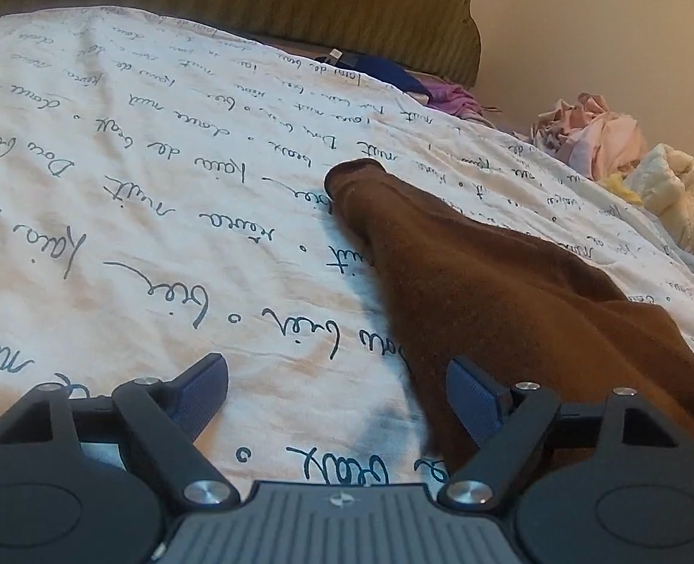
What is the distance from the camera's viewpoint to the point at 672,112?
1564 mm

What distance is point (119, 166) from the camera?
231 mm

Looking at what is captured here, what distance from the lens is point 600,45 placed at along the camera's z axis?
169.4 centimetres

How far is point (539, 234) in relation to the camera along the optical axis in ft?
1.409

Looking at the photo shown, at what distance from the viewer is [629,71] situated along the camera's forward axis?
1646 mm

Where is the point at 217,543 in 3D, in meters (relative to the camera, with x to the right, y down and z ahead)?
(-0.017, 0.035, 0.051)

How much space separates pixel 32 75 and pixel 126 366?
11.26 inches

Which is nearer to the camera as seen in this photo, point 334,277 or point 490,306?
point 490,306

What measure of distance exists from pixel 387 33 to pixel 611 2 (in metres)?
1.251

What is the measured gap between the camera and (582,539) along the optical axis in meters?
0.048

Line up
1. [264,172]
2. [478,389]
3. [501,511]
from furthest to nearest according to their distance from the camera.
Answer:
[264,172] > [478,389] > [501,511]

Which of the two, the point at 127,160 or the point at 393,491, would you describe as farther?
the point at 127,160

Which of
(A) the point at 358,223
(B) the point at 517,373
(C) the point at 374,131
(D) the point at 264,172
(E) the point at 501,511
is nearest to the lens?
(E) the point at 501,511

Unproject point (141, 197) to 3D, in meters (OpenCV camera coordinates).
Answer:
(-0.111, -0.045, 0.220)

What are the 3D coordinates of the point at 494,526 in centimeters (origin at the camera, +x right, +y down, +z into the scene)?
(2.1, 3.5, 5.5)

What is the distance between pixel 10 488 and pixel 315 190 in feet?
0.921

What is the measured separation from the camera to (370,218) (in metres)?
0.251

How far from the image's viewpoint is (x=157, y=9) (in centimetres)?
84.1

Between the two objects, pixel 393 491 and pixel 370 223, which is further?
pixel 370 223

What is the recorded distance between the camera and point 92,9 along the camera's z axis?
0.457 metres

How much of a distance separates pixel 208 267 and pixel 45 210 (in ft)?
0.285

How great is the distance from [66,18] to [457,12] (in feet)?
5.725

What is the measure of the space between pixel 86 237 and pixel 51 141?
9.8cm
